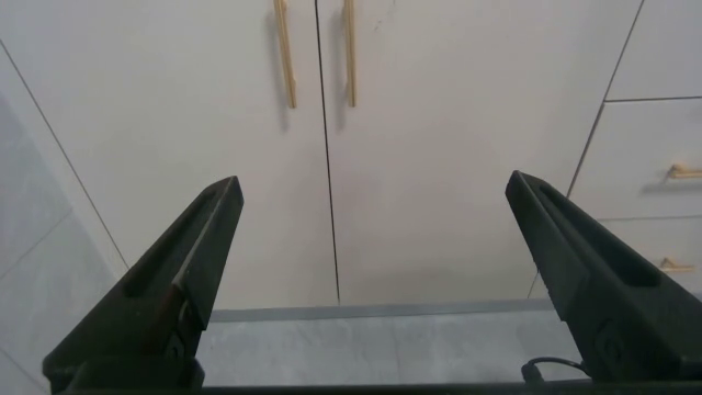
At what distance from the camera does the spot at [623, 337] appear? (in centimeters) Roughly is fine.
roughly 7 centimeters
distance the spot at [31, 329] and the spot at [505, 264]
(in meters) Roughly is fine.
roughly 0.81 meters
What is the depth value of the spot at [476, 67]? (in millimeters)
roughly 484 millimeters
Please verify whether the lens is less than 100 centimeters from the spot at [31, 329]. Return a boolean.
true
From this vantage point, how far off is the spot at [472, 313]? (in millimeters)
roughly 851 millimeters
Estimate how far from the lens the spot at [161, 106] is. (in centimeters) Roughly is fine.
roughly 50 centimeters
